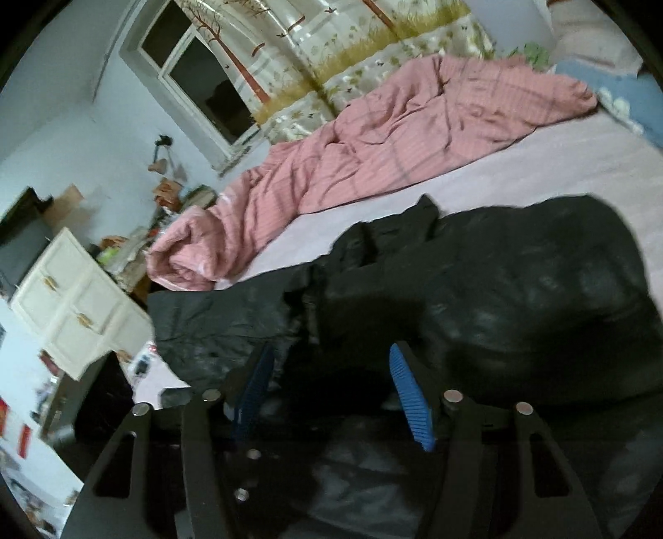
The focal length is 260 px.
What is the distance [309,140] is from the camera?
65.9 cm

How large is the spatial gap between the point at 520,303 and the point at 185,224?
2.302 feet

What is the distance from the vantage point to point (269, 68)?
2.730 feet

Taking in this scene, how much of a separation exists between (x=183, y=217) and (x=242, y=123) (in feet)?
3.830

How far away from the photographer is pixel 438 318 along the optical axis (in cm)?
18.7

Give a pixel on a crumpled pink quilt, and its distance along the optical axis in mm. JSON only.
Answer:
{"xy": [394, 137], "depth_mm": 483}

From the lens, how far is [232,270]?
68.3 centimetres

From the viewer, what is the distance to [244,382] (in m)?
0.083

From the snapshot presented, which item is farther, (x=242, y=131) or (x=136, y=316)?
(x=242, y=131)

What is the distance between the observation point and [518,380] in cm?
12.4

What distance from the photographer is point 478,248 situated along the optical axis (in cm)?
20.5

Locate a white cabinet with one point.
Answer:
(71, 299)

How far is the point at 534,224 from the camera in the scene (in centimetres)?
16.8

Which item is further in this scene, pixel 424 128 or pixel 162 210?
pixel 162 210

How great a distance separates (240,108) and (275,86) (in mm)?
566

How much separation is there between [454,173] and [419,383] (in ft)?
1.345

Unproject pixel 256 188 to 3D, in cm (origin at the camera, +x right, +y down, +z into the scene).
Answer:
(-23.9, -29.3, 75.8)

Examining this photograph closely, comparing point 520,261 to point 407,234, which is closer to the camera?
point 520,261

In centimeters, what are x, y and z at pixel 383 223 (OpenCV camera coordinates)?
(7.9, -8.4, 37.0)
